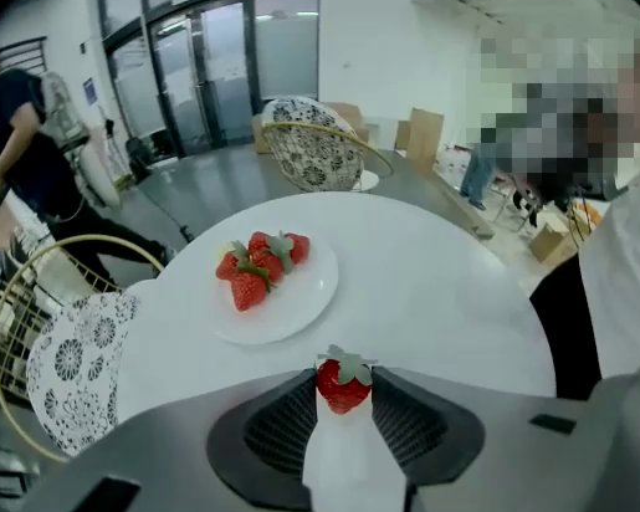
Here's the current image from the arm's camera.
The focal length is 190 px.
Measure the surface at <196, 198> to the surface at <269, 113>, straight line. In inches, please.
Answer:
72.7
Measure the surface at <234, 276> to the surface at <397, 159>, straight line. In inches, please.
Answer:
127.4
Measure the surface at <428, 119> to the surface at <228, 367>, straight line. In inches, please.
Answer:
137.2
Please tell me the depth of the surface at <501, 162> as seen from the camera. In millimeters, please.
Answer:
1930
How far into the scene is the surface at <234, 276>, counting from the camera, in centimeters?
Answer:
16.7
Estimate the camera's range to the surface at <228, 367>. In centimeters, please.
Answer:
13.4
